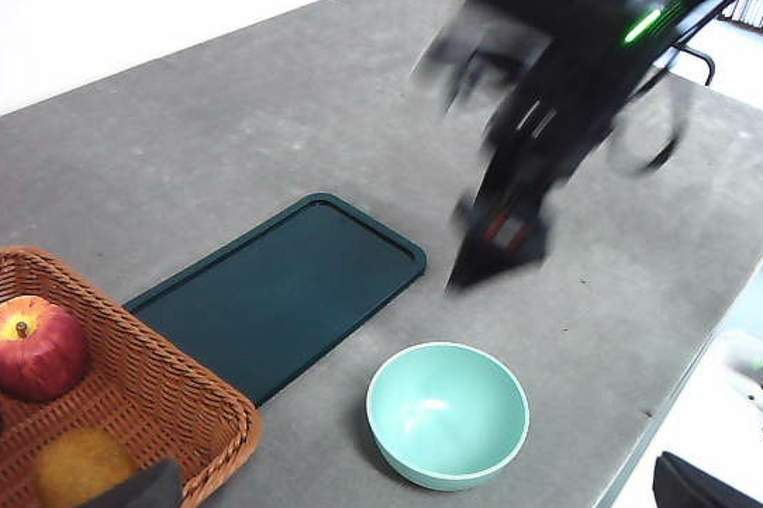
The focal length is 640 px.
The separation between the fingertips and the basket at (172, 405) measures 40.1 cm.
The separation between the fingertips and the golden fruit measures 36.4 cm.
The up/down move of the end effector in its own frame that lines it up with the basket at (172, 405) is 15.6 cm down.
